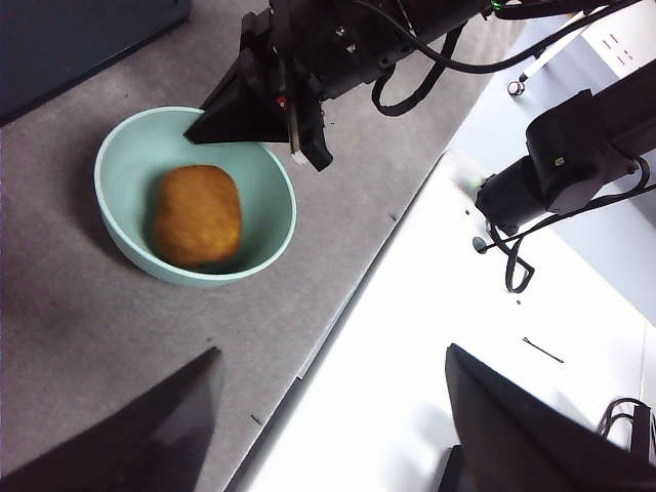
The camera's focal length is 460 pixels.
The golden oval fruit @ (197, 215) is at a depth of 28.5 cm.
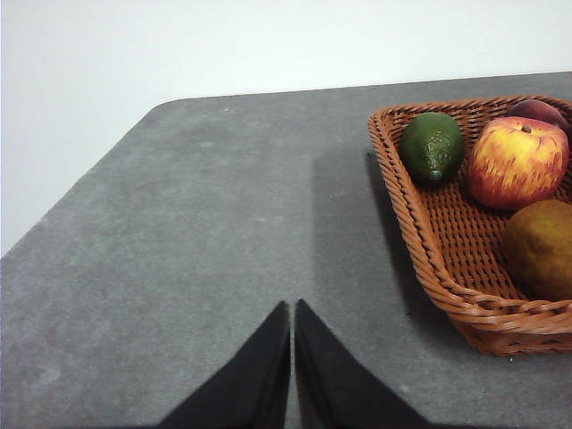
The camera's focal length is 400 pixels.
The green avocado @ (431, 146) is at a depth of 34.8 cm.
